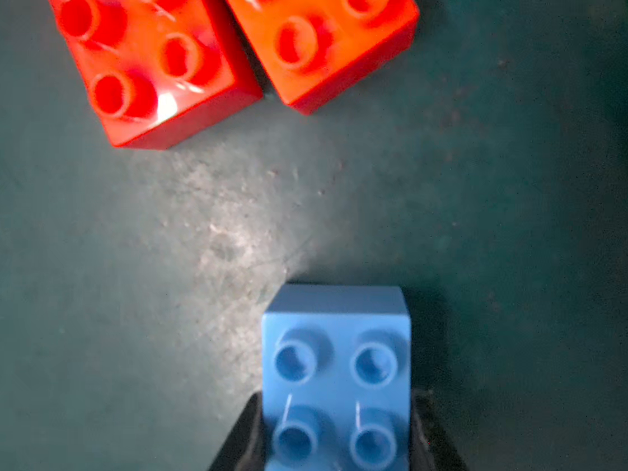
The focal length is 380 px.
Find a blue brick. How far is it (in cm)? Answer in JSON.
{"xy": [334, 332], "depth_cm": 7.9}
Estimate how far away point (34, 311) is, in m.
0.115
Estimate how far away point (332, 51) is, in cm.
7.9
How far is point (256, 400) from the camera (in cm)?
8.8
